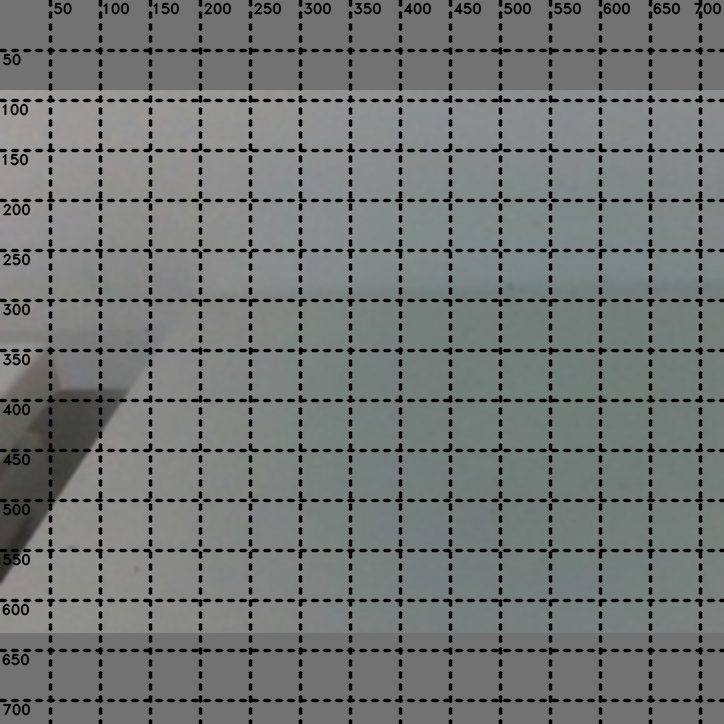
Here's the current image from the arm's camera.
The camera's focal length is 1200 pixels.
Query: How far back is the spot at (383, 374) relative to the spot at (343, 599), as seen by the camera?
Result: Relative to the spot at (343, 599), the spot at (383, 374) is further back by 14.5 centimeters.
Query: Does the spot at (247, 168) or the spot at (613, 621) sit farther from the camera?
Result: Measured from the camera, the farther of the spot at (247, 168) and the spot at (613, 621) is the spot at (247, 168).
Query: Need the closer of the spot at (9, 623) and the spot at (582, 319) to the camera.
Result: From the camera's viewpoint, the closer of the spot at (9, 623) and the spot at (582, 319) is the spot at (9, 623).
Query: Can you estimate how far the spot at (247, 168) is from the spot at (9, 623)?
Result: The actual distance between the spot at (9, 623) and the spot at (247, 168) is close to 27.4 centimeters.
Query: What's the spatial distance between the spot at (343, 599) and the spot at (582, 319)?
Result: Measured in 3D, the distance from the spot at (343, 599) to the spot at (582, 319) is 23.2 centimeters.
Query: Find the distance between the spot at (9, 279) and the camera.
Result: Along the camera's viewing axis, the spot at (9, 279) is 66.7 centimeters out.
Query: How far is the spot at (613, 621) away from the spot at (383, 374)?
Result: The Euclidean distance from the spot at (613, 621) to the spot at (383, 374) measures 20.3 centimeters.
